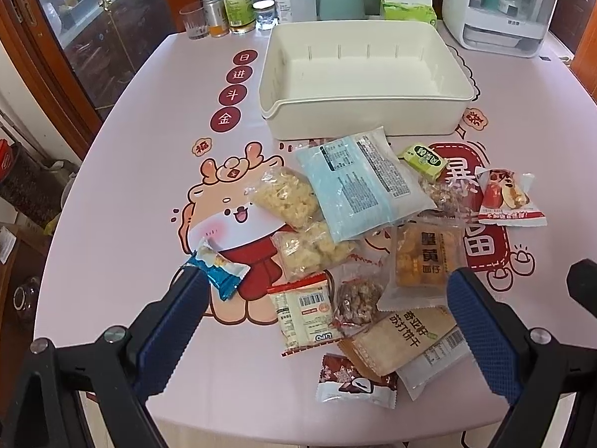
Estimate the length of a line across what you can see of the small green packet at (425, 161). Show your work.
Physical span ≈ 6.3 cm
Opposite edges: (407, 147), (441, 174)
Span in the image = √((441 - 407)² + (174 - 147)²) = 43 px
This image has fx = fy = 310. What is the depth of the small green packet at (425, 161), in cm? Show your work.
Depth = focal length × physical span / span in the image = 310 × 6.3 / 43 = 45.4 cm
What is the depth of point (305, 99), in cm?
39.8
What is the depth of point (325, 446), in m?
0.237
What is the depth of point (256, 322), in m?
0.319
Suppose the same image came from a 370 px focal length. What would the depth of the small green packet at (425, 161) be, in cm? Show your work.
Depth = focal length × physical span / span in the image = 370 × 6.3 / 43 = 54.2 cm
